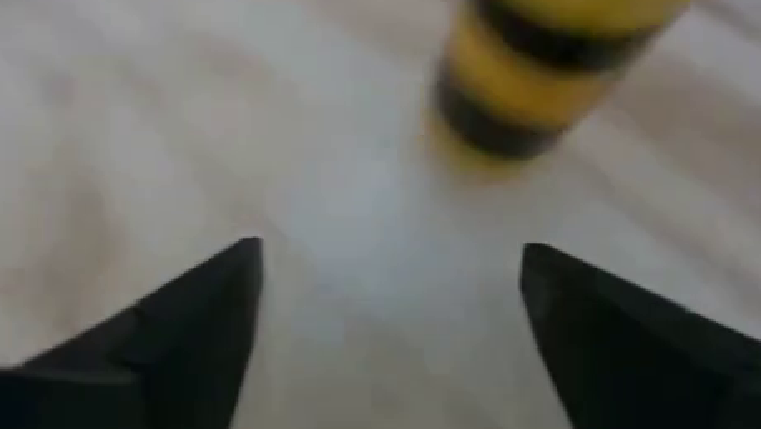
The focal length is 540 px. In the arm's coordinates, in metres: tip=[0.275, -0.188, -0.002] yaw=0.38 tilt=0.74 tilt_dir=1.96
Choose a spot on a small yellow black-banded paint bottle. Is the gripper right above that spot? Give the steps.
Small yellow black-banded paint bottle: at (580, 10)
Where the gripper would land: (391, 275)
Offset right in the image ≈ 0.024 m
Offset up in the image ≈ 0.028 m
Image right, in the arm's axes = (cos(yaw), sin(yaw)) = (cos(0.38), sin(0.38)) = (0.929, 0.371)
Image up, in the arm's axes = (-sin(yaw), cos(yaw)) = (-0.371, 0.929)
Move = offset right × image right + offset up × image up = 0.024 × (0.929, 0.371) + 0.028 × (-0.371, 0.929) = (0.012, 0.035) m
Target = tip + move = (0.275, -0.188) + (0.012, 0.035) = (0.287, -0.153) m
Length of the move = √(0.012² + 0.035²) = 0.037 m
Lined up (within 0.02 m)? 0.037 ≥ 0.02, so no
